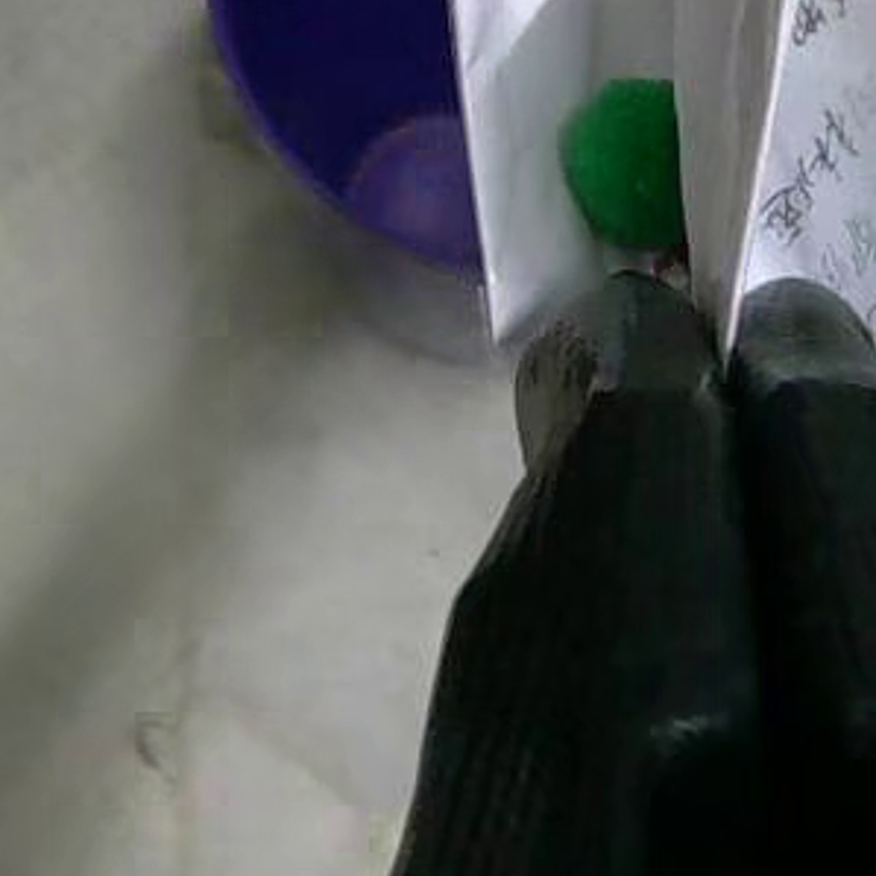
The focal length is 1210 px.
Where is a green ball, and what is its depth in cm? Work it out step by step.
Pixel: (619, 142)
Edges: (616, 80), (627, 247)
Size in the image = √((627 − 616)² + (247 − 80)²) = 167 px
Real size ≈ 1.7 cm
Distance = focal length × real size / size in the image = 1210 × 1.7 / 167 = 12.3 cm
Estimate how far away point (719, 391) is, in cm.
7.8
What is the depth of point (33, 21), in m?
0.804
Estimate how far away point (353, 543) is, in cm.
73.4
